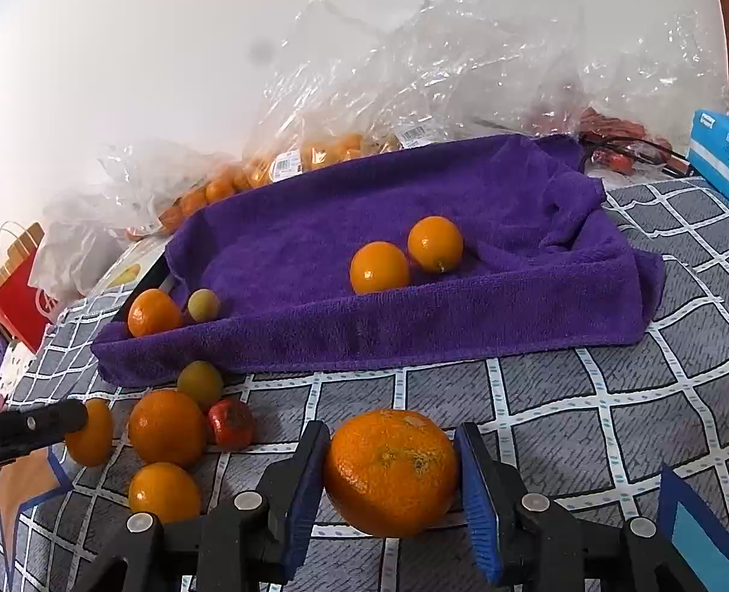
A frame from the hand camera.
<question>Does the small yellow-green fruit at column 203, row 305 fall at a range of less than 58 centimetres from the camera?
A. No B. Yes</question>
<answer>B.</answer>
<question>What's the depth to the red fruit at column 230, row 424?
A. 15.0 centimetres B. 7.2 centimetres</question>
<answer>A.</answer>
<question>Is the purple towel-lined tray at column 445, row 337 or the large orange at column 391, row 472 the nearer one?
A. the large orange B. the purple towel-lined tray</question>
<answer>A.</answer>
